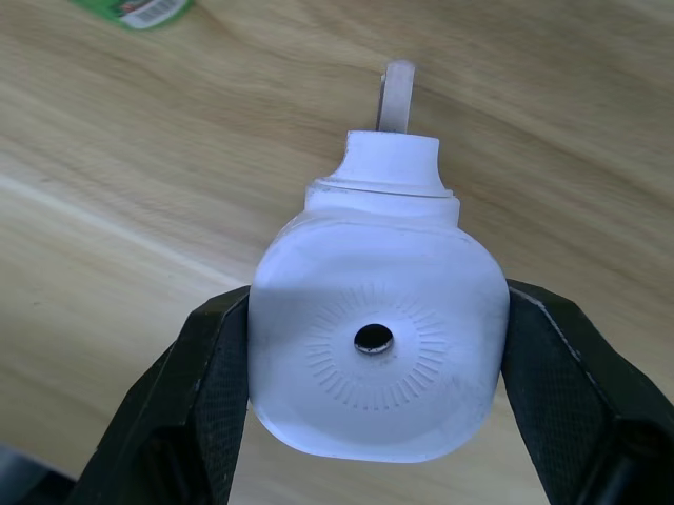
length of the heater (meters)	0.10
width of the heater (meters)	0.05
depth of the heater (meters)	0.09
